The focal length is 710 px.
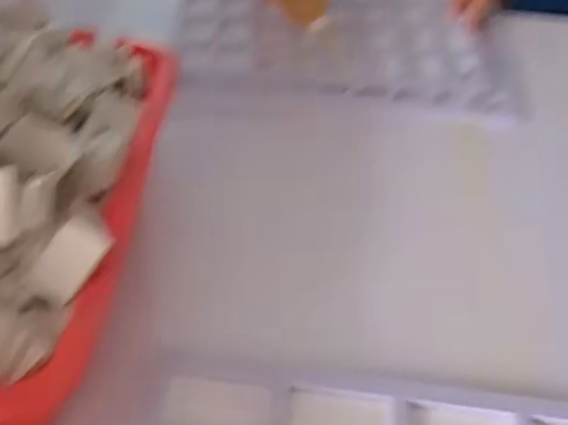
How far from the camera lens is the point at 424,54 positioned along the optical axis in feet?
3.194

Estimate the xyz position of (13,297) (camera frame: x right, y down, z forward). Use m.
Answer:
(-0.188, 0.059, 0.497)

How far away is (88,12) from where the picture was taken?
3.018ft

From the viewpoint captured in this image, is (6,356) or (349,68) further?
(349,68)

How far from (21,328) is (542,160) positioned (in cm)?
64.9

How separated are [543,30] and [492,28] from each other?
7.3 centimetres

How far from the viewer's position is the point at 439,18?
1010 millimetres

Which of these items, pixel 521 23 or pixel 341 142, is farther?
pixel 521 23

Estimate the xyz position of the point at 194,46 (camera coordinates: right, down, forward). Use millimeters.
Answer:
(-119, -219, 941)

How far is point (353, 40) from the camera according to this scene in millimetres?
1005

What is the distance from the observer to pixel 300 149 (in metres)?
0.903

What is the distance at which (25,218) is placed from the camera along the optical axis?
0.509 meters

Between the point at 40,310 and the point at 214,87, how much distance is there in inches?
19.33

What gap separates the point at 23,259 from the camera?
52.4cm

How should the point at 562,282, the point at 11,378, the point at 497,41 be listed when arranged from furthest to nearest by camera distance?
1. the point at 497,41
2. the point at 562,282
3. the point at 11,378

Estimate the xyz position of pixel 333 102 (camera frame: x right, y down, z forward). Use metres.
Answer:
(0.065, -0.146, 0.940)

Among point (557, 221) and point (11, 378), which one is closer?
point (11, 378)

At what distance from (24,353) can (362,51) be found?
662 mm

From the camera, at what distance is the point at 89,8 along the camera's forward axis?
0.932 m

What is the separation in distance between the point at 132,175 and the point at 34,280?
12.7 centimetres

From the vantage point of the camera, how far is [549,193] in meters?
0.865

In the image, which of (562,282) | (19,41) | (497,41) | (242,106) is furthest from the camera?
(497,41)

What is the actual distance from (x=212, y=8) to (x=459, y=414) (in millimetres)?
670
